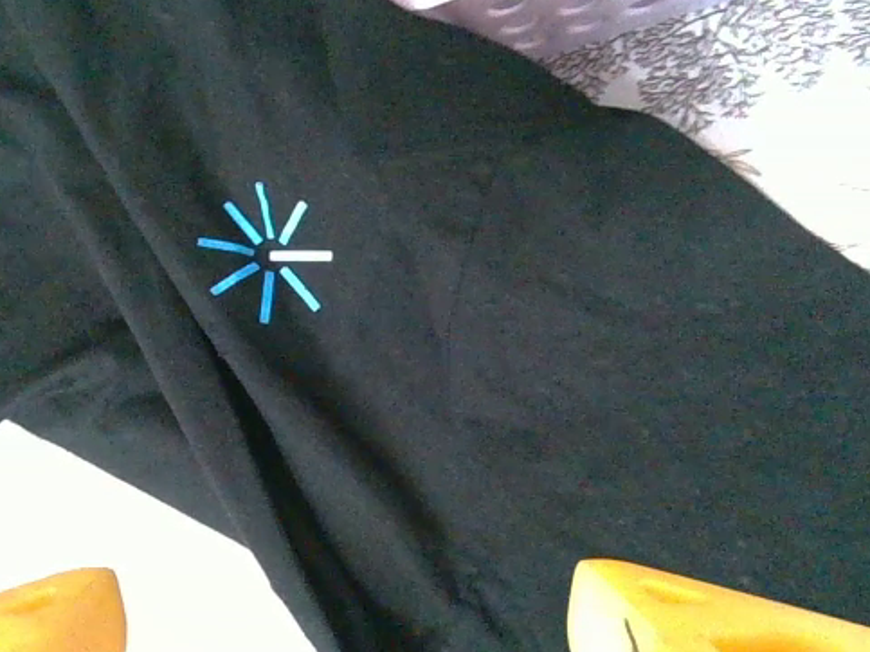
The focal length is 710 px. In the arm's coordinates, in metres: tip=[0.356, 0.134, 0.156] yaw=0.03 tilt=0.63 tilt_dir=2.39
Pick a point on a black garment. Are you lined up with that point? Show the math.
Black garment: pixel (568, 348)
Where the gripper would land if it went straight down: (551, 436)
Error right in the picture ≈ 0.005 m
Error up in the picture ≈ 0.027 m
Picture right, in the arm's axes = (cos(yaw), sin(yaw)) = (cos(0.03), sin(0.03)) = (1.000, 0.030)
Picture up, in the arm's axes = (-sin(yaw), cos(yaw)) = (-0.030, 1.000)
Move = error right × picture right + error up × picture up = 0.005 × (1.000, 0.030) + 0.027 × (-0.030, 1.000) = (0.004, 0.027) m
Goal = tip + move = (0.356, 0.134) + (0.004, 0.027) = (0.360, 0.161) m
Length of the move = √(0.004² + 0.027²) = 0.027 m
Lined up (within 0.02 m)? 0.027 ≥ 0.02, so no
